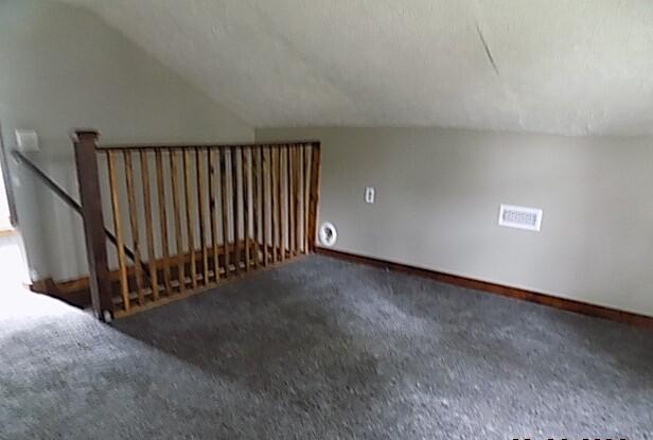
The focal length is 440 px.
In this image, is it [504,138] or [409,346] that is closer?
[409,346]

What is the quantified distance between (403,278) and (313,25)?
1898 millimetres

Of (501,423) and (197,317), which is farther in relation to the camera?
(197,317)

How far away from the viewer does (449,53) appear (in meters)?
2.18

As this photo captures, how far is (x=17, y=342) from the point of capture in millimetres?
2238

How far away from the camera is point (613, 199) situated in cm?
261

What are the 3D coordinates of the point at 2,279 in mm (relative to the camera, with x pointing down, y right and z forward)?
(421, -2298, 3125)

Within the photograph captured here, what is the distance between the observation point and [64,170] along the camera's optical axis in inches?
118

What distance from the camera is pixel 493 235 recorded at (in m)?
3.04

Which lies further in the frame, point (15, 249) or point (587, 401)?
point (15, 249)

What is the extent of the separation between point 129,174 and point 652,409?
9.22 feet

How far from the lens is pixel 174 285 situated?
10.2 feet

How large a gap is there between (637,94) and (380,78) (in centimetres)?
132

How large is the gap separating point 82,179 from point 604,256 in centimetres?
303

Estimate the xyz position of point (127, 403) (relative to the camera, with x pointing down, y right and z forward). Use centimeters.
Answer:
(75, -81, 179)

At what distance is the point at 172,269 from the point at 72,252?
781 mm

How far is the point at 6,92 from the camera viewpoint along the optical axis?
2.68 meters

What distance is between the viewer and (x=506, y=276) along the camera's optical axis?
303 cm

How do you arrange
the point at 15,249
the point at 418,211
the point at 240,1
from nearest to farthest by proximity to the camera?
the point at 240,1
the point at 418,211
the point at 15,249

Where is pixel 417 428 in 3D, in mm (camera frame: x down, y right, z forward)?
(804, 349, 1695)

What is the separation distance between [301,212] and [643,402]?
2.67 meters

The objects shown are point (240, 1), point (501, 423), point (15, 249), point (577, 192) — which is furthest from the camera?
point (15, 249)

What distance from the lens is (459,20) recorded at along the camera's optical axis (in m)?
1.93
